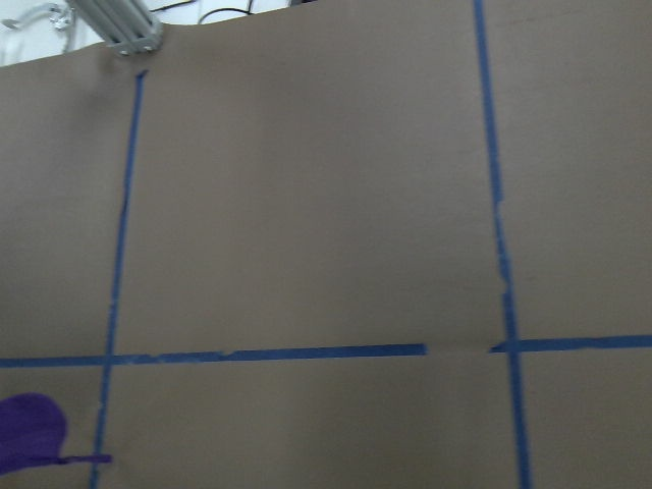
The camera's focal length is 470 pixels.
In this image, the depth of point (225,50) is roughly 56.2 cm.
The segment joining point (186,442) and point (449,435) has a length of 24.0 cm.
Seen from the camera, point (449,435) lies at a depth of 39.2 cm.
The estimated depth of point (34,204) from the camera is 56.6 cm.
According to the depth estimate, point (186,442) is 44.2 cm from the camera.
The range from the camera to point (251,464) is 42.3 cm.
